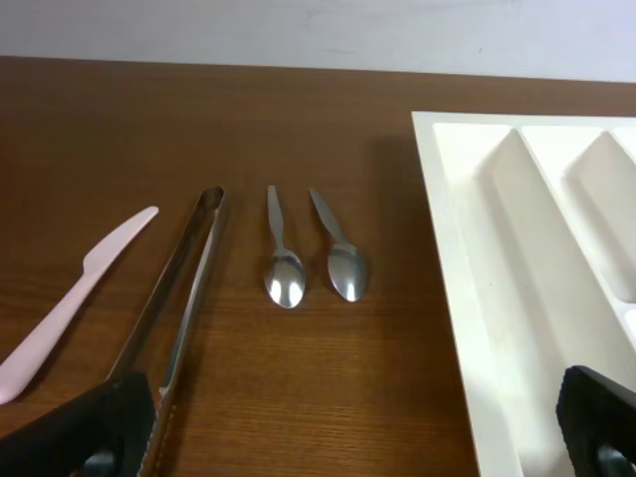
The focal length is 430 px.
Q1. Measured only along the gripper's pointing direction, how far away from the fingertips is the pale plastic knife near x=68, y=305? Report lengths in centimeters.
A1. 16.0 cm

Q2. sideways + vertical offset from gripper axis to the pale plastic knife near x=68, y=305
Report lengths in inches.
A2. left 7.5 in / down 3.5 in

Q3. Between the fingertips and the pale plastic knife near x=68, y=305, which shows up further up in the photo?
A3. the pale plastic knife near x=68, y=305

